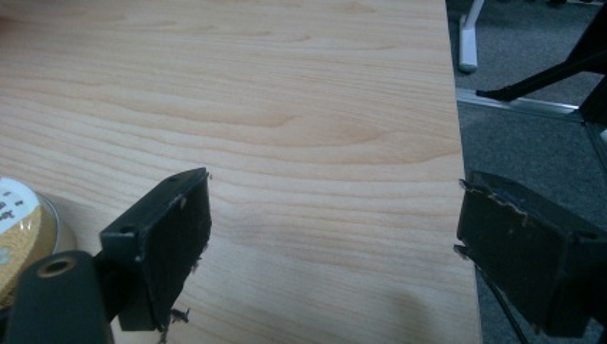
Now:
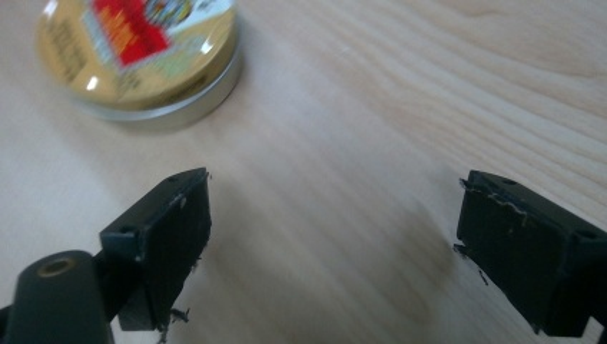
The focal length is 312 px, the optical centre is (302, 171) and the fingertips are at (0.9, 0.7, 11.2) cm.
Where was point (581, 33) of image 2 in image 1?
[357, 111]
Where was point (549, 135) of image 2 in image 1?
[369, 193]
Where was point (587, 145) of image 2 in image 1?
[396, 188]
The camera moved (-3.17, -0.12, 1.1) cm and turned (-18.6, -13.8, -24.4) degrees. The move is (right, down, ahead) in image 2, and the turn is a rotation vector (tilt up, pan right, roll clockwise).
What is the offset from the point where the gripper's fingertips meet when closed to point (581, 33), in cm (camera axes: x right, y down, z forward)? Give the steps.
In image 1: (357, 111)
Lens distortion: small
Corrected for the turn = (357, 111) rotated by (18.6, 13.8, 24.4) degrees = (499, 41)
Shift in x = 499 - 581 = -82 px
Pixels from centre = 499 - 302 = 197 px
Depth = (focal length × move right - pixels from centre × move ahead) / shift = (312 × (-3.17) - 197 × 1.1) / (-82) = (-989.04 - 216.7) / (-82) = -1205.74 / (-82) = 14.7 cm
Right of the camera = (x - centre x) × depth / focal length = (581 - 302) × 14.7 / 312 = 13.1 cm
Down from the camera = (y - centre y) × depth / focal length = (33 - 171) × 14.7 / 312 = -6.5 cm
From the fingertips = (right, down, depth) - fingertips = (13.1, -6.5, 14.7) - (0.9, 0.7, 11.2) = (12.2, -7.2, 3.5) cm
Between the fingers? no
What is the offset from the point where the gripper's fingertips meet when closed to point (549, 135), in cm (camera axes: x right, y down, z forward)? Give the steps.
In image 1: (369, 193)
Lens distortion: small
Corrected for the turn = (369, 193) rotated by (18.6, 13.8, 24.4) degrees = (459, 136)
Shift in x = 459 - 549 = -90 px
Pixels from centre = 459 - 302 = 157 px
Depth = (focal length × move right - pixels from centre × move ahead) / shift = (312 × (-3.17) - 157 × 1.1) / (-90) = (-989.04 - 172.7) / (-90) = -1161.74 / (-90) = 12.9 cm
Right of the camera = (x - centre x) × depth / focal length = (549 - 302) × 12.9 / 312 = 10.2 cm
Down from the camera = (y - centre y) × depth / focal length = (135 - 171) × 12.9 / 312 = -1.5 cm
From the fingertips = (right, down, depth) - fingertips = (10.2, -1.5, 12.9) - (0.9, 0.7, 11.2) = (9.3, -2.2, 1.7) cm
Between the fingers? no
